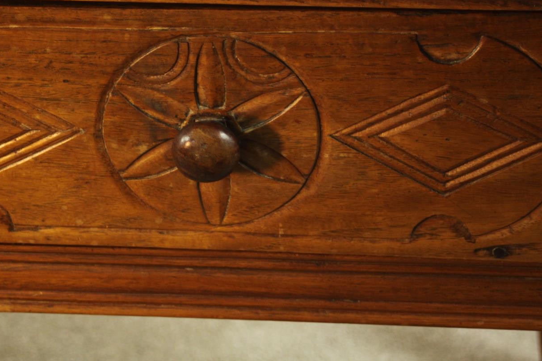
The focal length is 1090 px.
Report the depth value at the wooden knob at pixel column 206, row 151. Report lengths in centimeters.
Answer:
49.7 centimeters.
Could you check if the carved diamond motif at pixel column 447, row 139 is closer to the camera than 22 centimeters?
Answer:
No.
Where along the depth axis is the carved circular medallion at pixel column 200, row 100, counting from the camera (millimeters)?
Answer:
527 millimeters.
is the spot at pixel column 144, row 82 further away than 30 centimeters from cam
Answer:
Yes.
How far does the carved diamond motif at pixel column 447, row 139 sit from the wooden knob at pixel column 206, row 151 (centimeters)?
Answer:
12.0 centimeters.
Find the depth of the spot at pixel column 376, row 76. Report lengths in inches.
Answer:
20.5 inches.
